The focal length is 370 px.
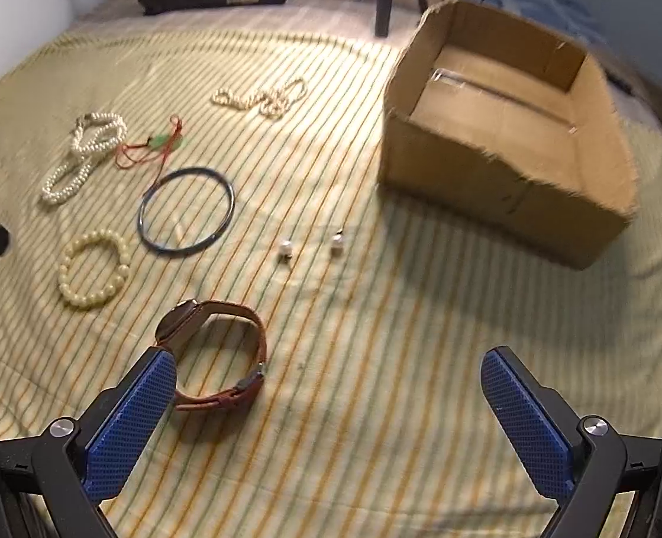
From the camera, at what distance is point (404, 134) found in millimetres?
183

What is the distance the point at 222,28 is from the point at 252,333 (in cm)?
37.9

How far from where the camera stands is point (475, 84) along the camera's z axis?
29.8 centimetres

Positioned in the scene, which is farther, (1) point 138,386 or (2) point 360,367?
(2) point 360,367

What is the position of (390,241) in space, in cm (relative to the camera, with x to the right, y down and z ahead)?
(3.6, -1.6, 21.9)

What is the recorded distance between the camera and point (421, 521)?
5.73 inches

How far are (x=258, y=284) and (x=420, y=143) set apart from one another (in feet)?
0.393

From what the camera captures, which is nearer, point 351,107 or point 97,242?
point 97,242

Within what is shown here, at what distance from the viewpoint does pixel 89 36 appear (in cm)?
37.0

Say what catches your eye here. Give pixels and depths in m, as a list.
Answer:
- open cardboard box [508, 128]: 0.272 m
- brown-strapped watch [218, 353]: 0.187 m

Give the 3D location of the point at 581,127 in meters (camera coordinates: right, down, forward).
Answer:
(0.237, -0.128, 0.264)

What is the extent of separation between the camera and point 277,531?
0.145m

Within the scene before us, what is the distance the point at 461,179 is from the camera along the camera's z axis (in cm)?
18.9

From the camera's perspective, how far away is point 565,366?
181 millimetres

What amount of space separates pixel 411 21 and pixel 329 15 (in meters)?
0.106

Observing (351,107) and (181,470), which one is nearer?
(181,470)

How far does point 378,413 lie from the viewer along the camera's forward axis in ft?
0.567
